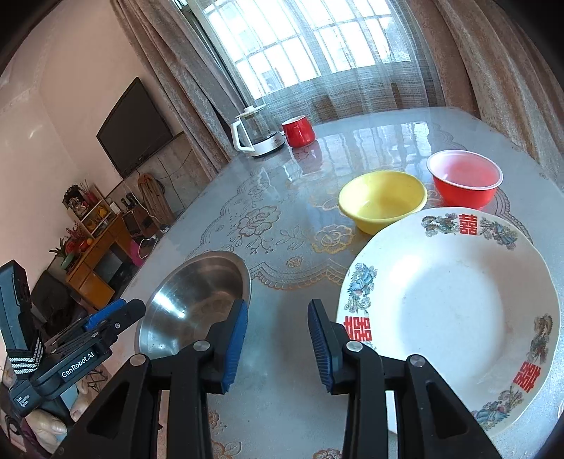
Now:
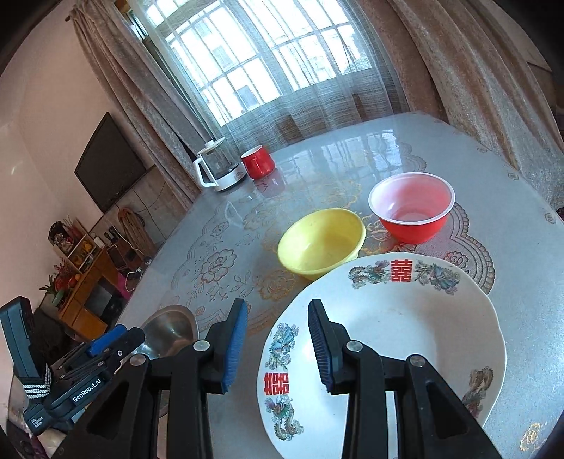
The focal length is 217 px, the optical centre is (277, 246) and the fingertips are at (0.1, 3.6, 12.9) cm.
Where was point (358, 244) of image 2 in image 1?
[421, 202]
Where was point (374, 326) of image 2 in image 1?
[444, 275]
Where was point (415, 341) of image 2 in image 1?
[480, 292]
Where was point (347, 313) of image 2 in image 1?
[419, 261]
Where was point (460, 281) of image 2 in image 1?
[518, 238]
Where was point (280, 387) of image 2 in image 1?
[362, 333]
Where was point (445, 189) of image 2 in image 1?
[493, 167]
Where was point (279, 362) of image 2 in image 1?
[359, 305]
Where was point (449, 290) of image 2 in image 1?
[509, 245]
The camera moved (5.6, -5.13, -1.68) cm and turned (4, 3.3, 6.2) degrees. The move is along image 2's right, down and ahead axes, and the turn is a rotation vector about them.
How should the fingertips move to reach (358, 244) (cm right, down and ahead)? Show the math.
Same point in image 1: (421, 202)
Lens distortion: too large to triangulate
Depth ~ 23.1 cm
Right of the camera ~ 9.0 cm
Down from the camera ~ -0.2 cm
Offset = (right, down, depth) - fingertips = (9.0, -0.2, 23.1) - (0.1, 3.6, 12.9) = (8.9, -3.8, 10.2) cm
Between the fingers? no
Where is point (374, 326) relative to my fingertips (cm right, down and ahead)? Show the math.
Same point in image 1: (444, 275)
Lens distortion: too large to triangulate
Depth ~ 17.4 cm
Right of the camera ~ 8.8 cm
Down from the camera ~ 7.2 cm
Offset = (right, down, depth) - fingertips = (8.8, 7.2, 17.4) - (0.1, 3.6, 12.9) = (8.7, 3.6, 4.5) cm
Between the fingers? no
